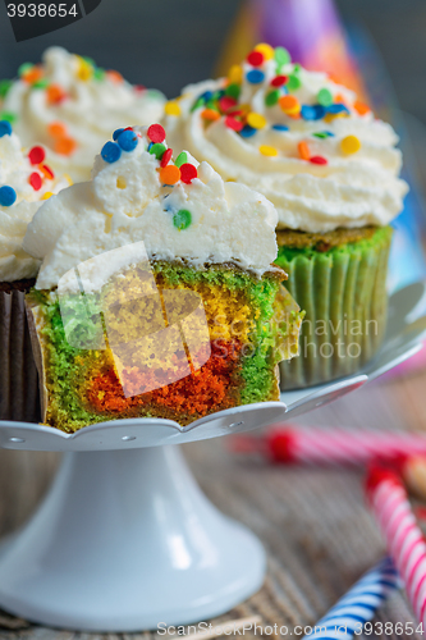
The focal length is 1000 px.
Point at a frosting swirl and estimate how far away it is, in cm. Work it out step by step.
Pixel: (152, 211)
Edge pixels: (35, 216), (275, 211)
Span in pixels = √((275 − 35)² + (216 − 211)²) = 240 px
Real span ≈ 5.9 cm
Depth = focal length × real span ÷ span in pixels = 1000 × 5.9 ÷ 240 = 24.6 cm
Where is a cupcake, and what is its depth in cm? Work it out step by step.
Pixel: (308, 195)
Edge pixels: (252, 51), (370, 356)
Span in pixels = √((370 − 252)² + (356 − 51)²) = 327 px
Real span ≈ 9.9 cm
Depth = focal length × real span ÷ span in pixels = 1000 × 9.9 ÷ 327 = 30.3 cm
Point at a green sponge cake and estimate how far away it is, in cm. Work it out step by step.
Pixel: (157, 289)
Edge pixels: (152, 126), (160, 415)
Span in pixels = √((160 − 152)² + (415 − 126)²) = 289 px
Real span ≈ 7.2 cm
Depth = focal length × real span ÷ span in pixels = 1000 × 7.2 ÷ 289 = 24.9 cm
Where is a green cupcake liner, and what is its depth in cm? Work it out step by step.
Pixel: (337, 307)
Edge pixels: (314, 384), (378, 229)
Span in pixels = √((378 − 314)² + (384 − 229)²) = 168 px
Real span ≈ 5.1 cm
Depth = focal length × real span ÷ span in pixels = 1000 × 5.1 ÷ 168 = 30.4 cm
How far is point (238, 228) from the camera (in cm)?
24.5
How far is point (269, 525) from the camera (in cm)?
34.7
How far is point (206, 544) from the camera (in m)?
0.313
